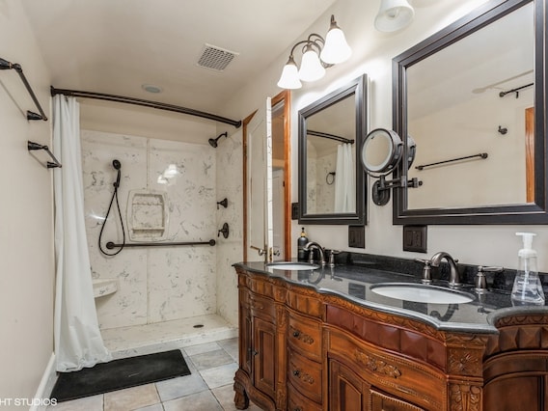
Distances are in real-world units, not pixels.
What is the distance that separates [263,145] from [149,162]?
183 cm

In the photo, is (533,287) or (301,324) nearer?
(533,287)

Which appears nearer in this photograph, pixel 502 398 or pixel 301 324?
pixel 502 398

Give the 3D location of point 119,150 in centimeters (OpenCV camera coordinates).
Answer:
(-166, -59, 344)

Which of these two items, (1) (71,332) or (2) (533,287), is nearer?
(2) (533,287)

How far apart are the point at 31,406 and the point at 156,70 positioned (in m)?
2.54

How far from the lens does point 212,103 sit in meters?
3.57

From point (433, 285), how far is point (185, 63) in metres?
2.51

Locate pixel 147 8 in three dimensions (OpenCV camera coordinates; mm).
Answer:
(-787, -1228, 1985)

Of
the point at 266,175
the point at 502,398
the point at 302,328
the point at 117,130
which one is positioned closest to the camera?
the point at 502,398

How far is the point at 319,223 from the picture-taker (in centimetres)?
204

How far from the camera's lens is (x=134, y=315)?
11.3 ft

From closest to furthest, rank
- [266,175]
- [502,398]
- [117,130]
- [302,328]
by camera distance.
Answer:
[502,398] < [302,328] < [266,175] < [117,130]

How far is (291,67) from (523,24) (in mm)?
1204

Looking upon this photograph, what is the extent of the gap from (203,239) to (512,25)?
3.39 metres

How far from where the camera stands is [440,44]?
1.33m

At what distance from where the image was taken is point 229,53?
99.5 inches

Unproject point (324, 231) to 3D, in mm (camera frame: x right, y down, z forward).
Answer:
(333, 167, 2044)

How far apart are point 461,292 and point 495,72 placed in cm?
82

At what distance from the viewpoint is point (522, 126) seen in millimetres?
1050

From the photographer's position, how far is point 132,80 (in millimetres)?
3011

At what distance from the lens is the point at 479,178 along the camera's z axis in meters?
1.18

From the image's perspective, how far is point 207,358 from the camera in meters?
2.73
